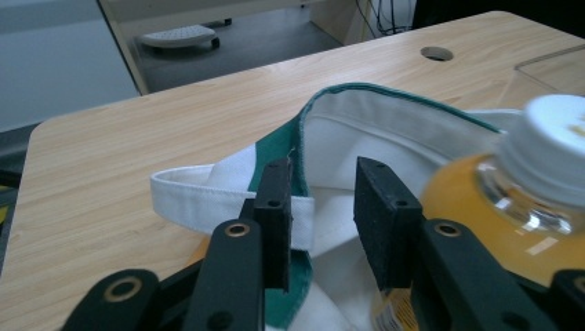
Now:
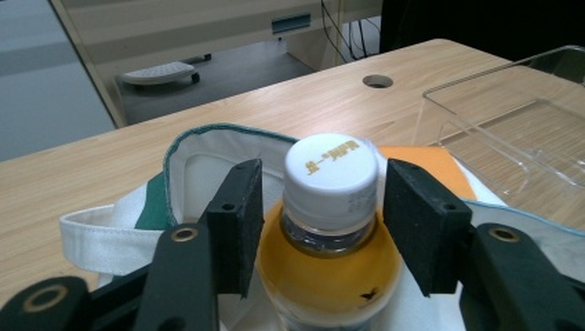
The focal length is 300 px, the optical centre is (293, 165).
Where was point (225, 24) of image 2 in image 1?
out of view
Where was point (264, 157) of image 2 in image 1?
[394, 124]
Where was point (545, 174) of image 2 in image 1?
out of view
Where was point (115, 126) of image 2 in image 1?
[137, 89]
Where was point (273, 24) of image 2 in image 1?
out of view
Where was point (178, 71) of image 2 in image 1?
[199, 34]
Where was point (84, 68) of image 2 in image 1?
[108, 26]
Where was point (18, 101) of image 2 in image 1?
[43, 57]
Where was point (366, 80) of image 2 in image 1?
[424, 52]
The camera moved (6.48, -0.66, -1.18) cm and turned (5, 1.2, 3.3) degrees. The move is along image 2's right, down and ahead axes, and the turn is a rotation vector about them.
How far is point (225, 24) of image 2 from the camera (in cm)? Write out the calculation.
In image 1: out of view, so can't triangulate
Estimated depth ≈ 133.3 cm
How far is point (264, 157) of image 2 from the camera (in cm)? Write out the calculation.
In image 1: (394, 124)
Lens distortion: small
With the camera's turn undone = (394, 124) rotated by (-5, -1.2, -3.3) degrees = (384, 145)
Disparity in x = 384 - 264 = 120 px
Pixels from centre = 384 - 293 = 91 px
Depth = (focal length × move right - pixels from centre × move ahead) / disparity = (300 × 6.48 - 91 × (-1.18)) / 120 = (1944 - (-107.38)) / 120 = 2051.38 / 120 = 17.1 cm
